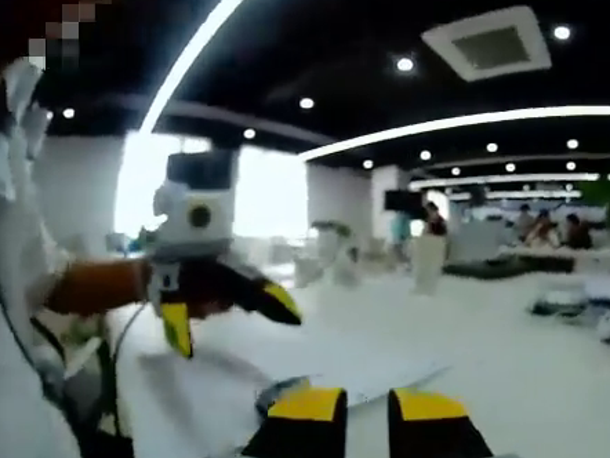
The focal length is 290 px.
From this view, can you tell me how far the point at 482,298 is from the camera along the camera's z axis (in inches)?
20.77

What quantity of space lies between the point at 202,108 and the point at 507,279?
4.655 meters

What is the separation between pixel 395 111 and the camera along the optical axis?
164.02 inches

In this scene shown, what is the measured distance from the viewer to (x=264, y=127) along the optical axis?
15.747ft

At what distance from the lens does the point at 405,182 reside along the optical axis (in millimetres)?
5831

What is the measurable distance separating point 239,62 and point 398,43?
185.2 cm

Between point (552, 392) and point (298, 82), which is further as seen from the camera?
point (298, 82)

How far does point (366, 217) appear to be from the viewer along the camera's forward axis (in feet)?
21.324

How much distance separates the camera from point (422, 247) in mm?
625

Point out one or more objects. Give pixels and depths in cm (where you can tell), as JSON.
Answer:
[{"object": "punch", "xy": [276, 388]}, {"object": "white paper", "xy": [221, 397], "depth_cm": 21.6}]

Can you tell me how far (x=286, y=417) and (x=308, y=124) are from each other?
5345mm

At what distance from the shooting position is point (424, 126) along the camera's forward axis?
426.7cm

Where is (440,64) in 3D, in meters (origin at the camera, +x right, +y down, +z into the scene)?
(1.445, -1.957, 2.739)

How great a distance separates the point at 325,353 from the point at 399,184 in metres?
6.005

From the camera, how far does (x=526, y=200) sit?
4.447 metres

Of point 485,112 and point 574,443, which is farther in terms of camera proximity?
point 485,112

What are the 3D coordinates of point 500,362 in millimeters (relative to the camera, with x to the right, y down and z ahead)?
(199, 139, 233)

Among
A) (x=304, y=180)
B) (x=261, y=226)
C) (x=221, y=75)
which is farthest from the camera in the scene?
(x=304, y=180)
